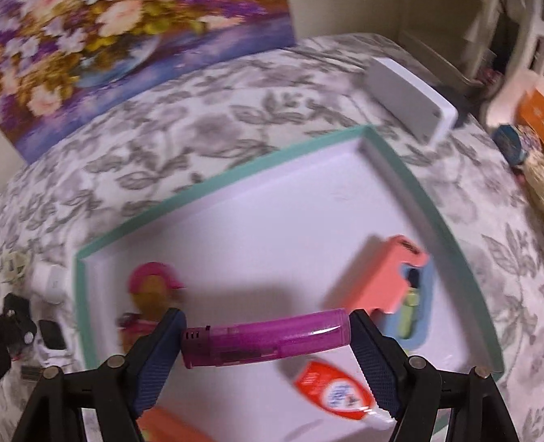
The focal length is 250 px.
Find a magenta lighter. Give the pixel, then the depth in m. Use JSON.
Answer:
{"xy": [265, 342], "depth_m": 0.098}

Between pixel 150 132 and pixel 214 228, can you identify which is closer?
pixel 214 228

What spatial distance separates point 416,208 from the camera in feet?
0.560

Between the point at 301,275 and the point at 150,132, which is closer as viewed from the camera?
the point at 301,275

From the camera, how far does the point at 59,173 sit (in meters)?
0.283

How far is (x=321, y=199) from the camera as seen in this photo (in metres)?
0.196

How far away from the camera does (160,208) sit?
0.184 metres

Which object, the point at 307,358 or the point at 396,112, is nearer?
the point at 307,358

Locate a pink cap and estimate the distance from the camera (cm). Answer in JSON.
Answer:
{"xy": [152, 270], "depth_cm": 14.9}

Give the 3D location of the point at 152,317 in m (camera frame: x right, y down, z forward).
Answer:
(-0.081, 0.064, 0.145)

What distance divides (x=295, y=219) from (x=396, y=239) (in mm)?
77

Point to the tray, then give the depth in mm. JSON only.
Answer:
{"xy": [219, 177], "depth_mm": 184}

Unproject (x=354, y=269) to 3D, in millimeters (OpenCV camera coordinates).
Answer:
(59, 34, 168)

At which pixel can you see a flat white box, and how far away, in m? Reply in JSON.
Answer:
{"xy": [409, 95], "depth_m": 0.200}

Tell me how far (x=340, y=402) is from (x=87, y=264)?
23.6 cm

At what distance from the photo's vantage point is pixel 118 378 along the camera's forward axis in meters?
0.058

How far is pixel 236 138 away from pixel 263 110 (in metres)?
0.049

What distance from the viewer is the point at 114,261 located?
0.641 ft

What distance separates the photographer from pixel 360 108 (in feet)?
0.798

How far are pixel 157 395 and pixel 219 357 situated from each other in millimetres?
33

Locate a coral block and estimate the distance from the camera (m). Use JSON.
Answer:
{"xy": [385, 278], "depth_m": 0.143}

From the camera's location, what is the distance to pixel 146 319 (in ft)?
0.474
